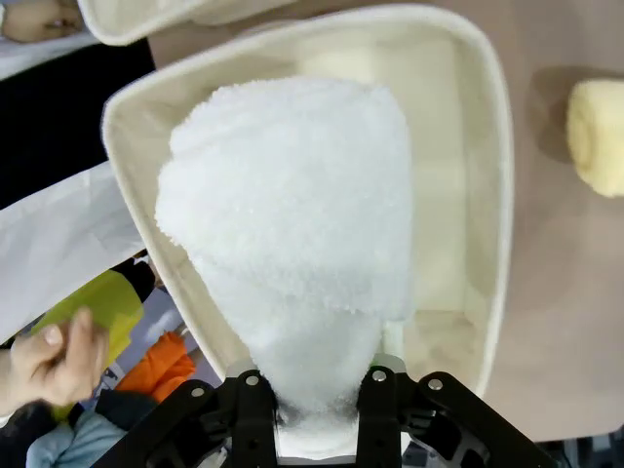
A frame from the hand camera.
How far would I have to move to get from pixel 322,284 to pixel 149,31 in a straight line, in mm? A rough figure will do. Use a full sentence.

The distance of pixel 322,284 from pixel 149,31 is about 175 mm.

depth of pixel 149,31
(in mm) A rough figure will do. Use a full sentence.

In camera coordinates, pixel 149,31 has a depth of 161 mm.

How far into the scene is pixel 175,353, counting from the camera, in mm? A rough figure will do. Use a full sentence.

From where the picture was taken, pixel 175,353 is about 1570 mm away.

Can you measure pixel 175,353 to pixel 118,296, in mm? A rough figure will do. Use a full sentence.

Pixel 175,353 and pixel 118,296 sit about 393 mm from each other.

Range to pixel 338,374, in mm? A rough figure will do. Use a full sentence.

Pixel 338,374 appears at a camera distance of 98 mm.

Give me the depth of pixel 292,420. (in mm) A rough figure will do. Use a full sentence.

The camera sees pixel 292,420 at a depth of 104 mm.

How far away does pixel 206,202 sit from the point where this was shot, in mm? A rough figure will do. Use a full sentence.

From the viewpoint of this photo, pixel 206,202 is 85 mm away.

Depth to pixel 322,284, please. (in mm) A rough figure will do. Use a full sentence.

The depth of pixel 322,284 is 89 mm.

